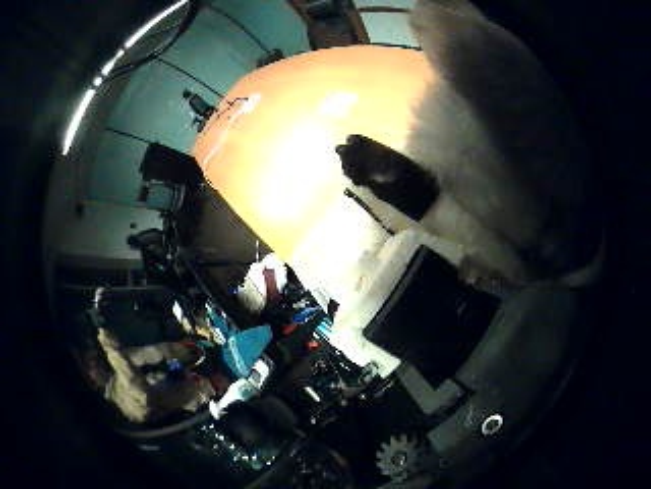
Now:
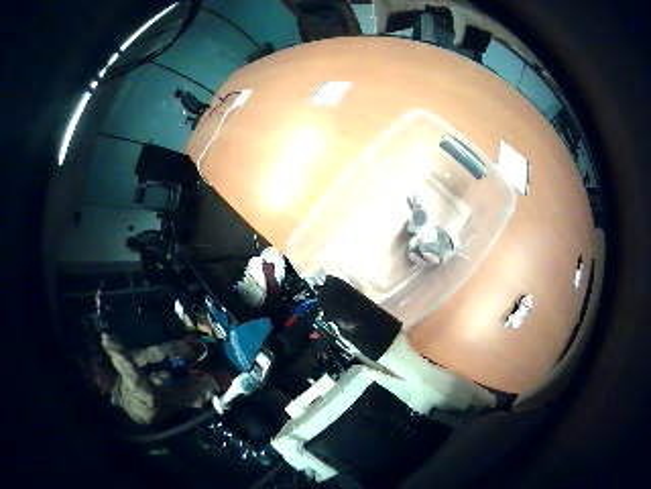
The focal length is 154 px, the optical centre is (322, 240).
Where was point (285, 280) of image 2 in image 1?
[285, 287]
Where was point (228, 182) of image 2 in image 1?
[233, 187]
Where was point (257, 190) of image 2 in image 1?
[262, 197]
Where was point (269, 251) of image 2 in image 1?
[270, 257]
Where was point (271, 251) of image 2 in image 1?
[273, 258]
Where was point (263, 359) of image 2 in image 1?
[261, 366]
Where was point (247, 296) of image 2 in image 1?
[247, 302]
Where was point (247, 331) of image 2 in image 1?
[246, 337]
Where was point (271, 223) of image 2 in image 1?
[274, 229]
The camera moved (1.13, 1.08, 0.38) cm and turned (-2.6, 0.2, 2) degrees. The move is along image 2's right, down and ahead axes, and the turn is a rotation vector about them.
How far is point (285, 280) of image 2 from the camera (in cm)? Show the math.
Same point in image 1: (285, 287)
Lens distortion: small
Corrected for the turn = (285, 287) rotated by (2.6, -0.2, -2) degrees = (286, 281)
Shift in x = 286 - 285 = 1 px, too small to triangulate
Estimated depth: about 118.2 cm
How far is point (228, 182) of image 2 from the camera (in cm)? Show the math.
Same point in image 1: (233, 187)
Lens distortion: too large to triangulate
Estimated depth: about 75.9 cm
